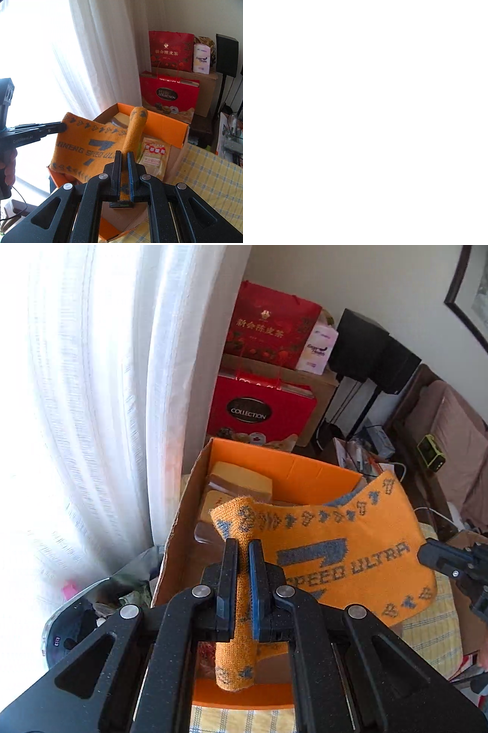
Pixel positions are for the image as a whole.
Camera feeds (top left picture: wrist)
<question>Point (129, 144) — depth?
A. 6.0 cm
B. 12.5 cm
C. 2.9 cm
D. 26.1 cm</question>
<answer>B.</answer>
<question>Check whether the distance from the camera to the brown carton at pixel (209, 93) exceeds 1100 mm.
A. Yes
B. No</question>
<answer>B.</answer>
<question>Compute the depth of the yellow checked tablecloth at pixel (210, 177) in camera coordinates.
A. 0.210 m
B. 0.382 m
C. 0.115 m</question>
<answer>A.</answer>
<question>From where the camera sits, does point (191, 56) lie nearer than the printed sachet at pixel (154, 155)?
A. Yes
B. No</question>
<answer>B.</answer>
